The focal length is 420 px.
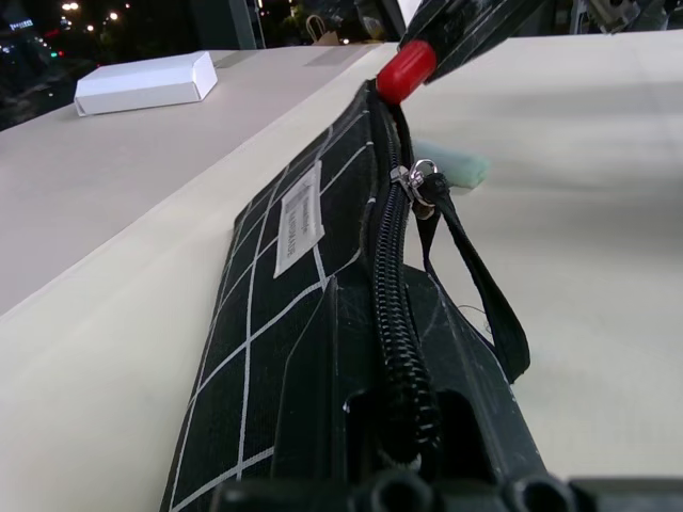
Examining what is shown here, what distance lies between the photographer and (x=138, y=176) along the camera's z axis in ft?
1.20

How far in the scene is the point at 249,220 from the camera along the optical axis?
9.20 inches

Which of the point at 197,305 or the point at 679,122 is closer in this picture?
the point at 197,305

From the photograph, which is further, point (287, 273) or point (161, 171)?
point (161, 171)

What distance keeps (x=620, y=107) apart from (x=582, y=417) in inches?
12.10

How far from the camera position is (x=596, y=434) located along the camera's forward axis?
0.460 ft

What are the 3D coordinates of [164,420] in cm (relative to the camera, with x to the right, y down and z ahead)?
(-7.0, 6.5, 16.7)

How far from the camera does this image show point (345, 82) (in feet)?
1.67

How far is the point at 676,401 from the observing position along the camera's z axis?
0.478 feet

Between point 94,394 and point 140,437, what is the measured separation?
0.04m

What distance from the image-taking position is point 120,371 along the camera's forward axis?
7.53 inches

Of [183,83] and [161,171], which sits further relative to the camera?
[183,83]

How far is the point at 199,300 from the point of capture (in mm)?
225

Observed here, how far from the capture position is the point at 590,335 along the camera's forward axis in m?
0.17

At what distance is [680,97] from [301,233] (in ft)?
1.22

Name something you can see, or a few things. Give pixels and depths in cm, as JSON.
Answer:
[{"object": "zipper", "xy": [393, 288], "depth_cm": 7.3}, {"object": "highlighter", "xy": [455, 163], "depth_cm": 27.2}]

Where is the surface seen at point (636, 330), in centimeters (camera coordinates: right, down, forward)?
(12.2, 2.9, 17.1)

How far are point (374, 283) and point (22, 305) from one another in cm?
25.5
